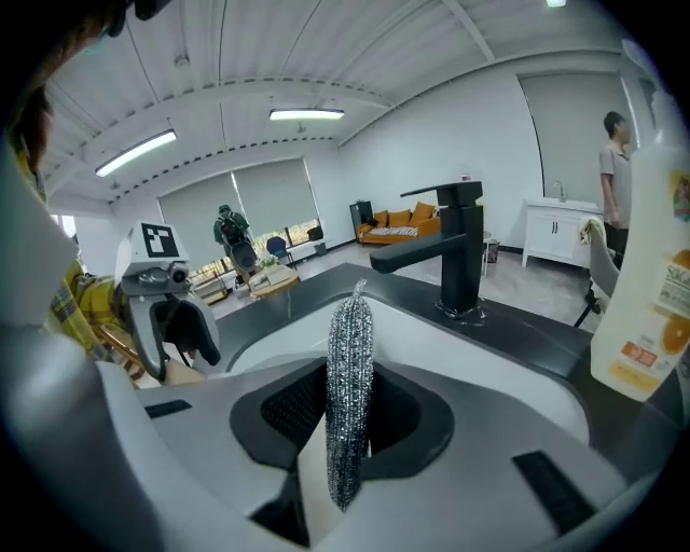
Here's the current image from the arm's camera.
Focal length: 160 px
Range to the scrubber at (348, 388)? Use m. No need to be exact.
0.08 m
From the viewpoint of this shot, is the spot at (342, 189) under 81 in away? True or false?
false
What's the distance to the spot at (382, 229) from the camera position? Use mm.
3230 mm
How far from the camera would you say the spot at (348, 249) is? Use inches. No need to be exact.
149 in
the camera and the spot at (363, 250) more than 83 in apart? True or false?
true
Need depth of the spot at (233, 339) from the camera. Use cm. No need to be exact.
29 cm
